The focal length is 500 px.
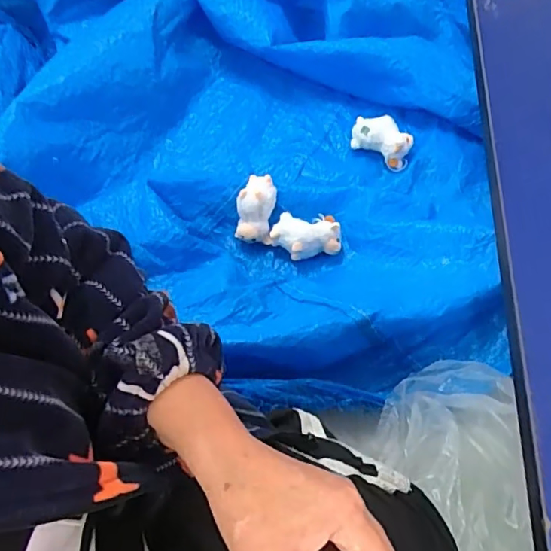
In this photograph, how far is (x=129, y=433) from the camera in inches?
11.94

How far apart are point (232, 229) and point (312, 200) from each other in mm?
161

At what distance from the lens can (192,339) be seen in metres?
0.315

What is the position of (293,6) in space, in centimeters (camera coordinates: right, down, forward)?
(4.1, -59.8, 112.3)

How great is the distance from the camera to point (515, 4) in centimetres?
43.1

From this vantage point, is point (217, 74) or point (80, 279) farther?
point (217, 74)

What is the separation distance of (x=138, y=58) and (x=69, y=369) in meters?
0.833

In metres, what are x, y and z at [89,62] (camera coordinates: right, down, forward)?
(-0.330, -0.378, 0.895)

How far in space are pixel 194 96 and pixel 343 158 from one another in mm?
339

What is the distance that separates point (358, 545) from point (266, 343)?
0.467m

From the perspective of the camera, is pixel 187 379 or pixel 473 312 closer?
pixel 187 379

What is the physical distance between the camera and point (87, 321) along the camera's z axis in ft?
1.030

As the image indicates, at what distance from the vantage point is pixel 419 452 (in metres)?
0.583

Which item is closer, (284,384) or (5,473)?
(5,473)

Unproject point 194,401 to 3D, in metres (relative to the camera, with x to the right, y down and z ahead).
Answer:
(-0.048, 0.075, 0.301)

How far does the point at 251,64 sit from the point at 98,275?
876 millimetres

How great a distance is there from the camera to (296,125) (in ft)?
3.462

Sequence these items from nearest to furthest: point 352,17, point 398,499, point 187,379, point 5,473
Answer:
point 5,473
point 187,379
point 398,499
point 352,17

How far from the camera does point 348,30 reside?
42.69 inches

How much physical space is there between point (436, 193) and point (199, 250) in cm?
49.2

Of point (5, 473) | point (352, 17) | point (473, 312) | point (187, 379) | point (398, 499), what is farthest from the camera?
point (352, 17)

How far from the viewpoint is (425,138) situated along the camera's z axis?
40.82 inches

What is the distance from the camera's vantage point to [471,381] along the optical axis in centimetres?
67.1
